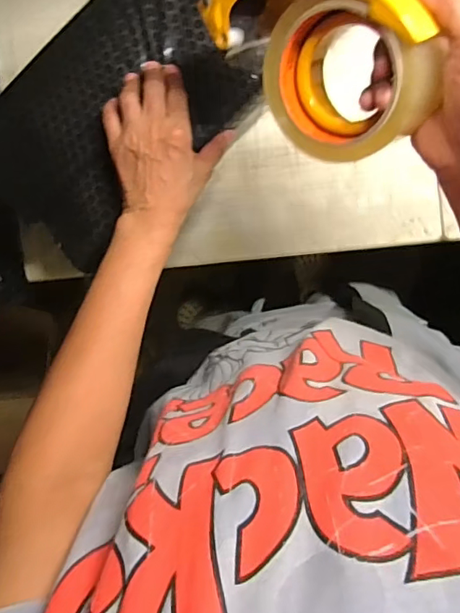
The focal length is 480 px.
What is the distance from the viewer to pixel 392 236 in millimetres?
552

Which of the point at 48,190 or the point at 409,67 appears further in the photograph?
the point at 48,190

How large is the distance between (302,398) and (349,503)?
82 millimetres

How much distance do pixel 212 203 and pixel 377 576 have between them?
424 mm

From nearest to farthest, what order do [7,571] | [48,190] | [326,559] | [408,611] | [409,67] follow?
[408,611] → [326,559] → [409,67] → [7,571] → [48,190]

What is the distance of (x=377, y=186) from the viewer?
54.6 cm

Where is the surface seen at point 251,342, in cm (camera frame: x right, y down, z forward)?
(1.9, 2.7, 43.8)

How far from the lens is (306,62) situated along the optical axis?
0.942ft

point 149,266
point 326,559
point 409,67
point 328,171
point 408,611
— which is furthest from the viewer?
point 328,171

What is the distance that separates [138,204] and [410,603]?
12.29 inches

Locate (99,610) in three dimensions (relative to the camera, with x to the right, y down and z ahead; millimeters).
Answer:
(-55, 123, 228)

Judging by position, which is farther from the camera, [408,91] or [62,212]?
[62,212]

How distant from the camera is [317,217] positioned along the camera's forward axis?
55.6cm

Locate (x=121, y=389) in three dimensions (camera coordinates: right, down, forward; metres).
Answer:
(-0.082, 0.058, 0.382)

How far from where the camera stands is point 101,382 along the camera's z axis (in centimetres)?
36.9

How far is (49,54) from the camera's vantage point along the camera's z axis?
0.418m

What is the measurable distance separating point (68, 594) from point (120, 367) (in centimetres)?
15.6

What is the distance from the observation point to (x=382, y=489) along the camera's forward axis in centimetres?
22.8

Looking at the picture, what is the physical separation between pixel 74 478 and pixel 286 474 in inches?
6.31

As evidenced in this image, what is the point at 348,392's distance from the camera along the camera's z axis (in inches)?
11.65

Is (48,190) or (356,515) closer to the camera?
(356,515)

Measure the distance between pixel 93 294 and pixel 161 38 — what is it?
0.242m

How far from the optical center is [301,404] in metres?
0.295
